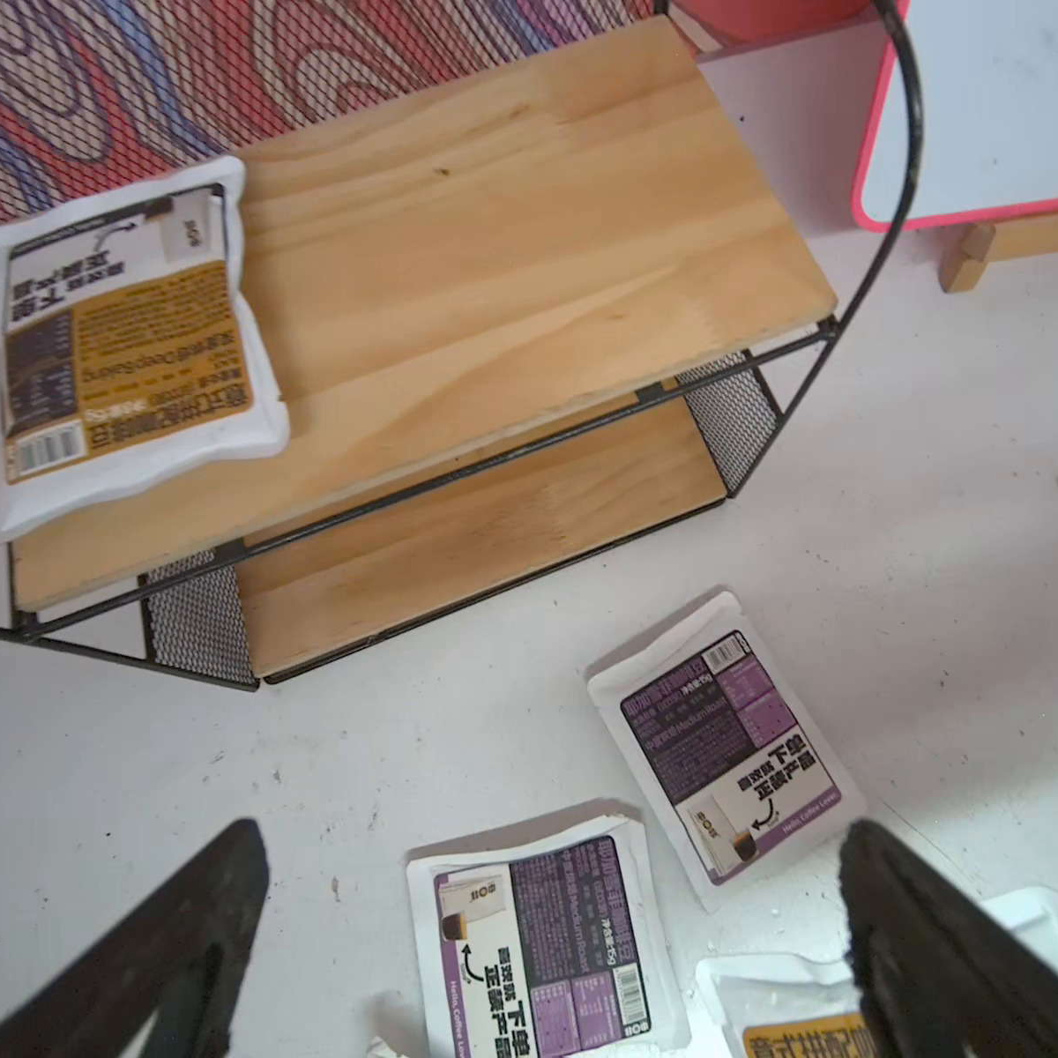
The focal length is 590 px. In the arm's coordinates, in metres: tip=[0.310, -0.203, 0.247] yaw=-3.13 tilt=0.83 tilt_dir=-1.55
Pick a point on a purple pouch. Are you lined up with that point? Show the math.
Purple pouch: at (542, 944)
Going straight down, the gripper lands at: (555, 791)
Error right in the picture ~ -0.006 m
Error up in the picture ~ -0.063 m
Picture right, in the arm's axes = (cos(yaw), sin(yaw)) = (cos(-3.13), sin(-3.13)) = (-1.000, -0.012)
Picture up, in the arm's axes = (-sin(yaw), cos(yaw)) = (0.012, -1.000)
Move = error right * picture right + error up * picture up = -0.006 * (-1.000, -0.012) + (-0.063) * (0.012, -1.000) = (0.005, 0.063) m
New position = tip + move = (0.310, -0.203) + (0.005, 0.063) = (0.315, -0.140) m
Distance to move = sqrt(0.005**2 + 0.063**2) = 0.063 m
Lined up (within 0.02 m)? 0.063 >= 0.02, so no
